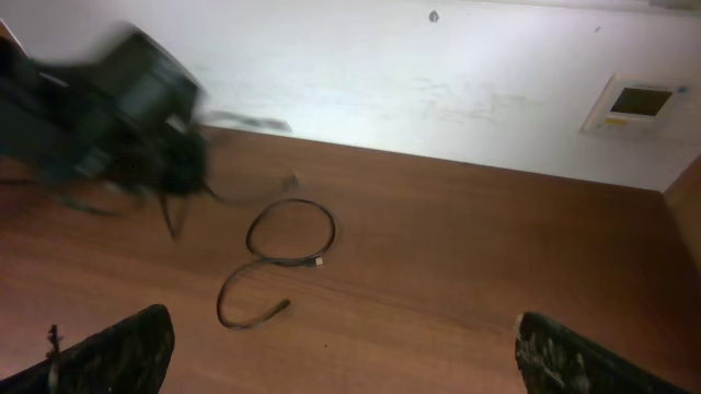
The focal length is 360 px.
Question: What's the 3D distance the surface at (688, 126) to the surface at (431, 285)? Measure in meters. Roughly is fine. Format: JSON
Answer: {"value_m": 0.59}

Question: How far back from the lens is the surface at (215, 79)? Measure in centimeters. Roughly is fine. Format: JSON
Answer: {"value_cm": 86}

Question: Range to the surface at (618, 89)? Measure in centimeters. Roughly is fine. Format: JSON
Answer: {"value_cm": 66}

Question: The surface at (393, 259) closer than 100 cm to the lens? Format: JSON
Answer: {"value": true}

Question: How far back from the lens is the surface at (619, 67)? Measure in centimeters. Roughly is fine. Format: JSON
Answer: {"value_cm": 64}

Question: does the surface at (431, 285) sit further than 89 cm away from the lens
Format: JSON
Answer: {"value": false}

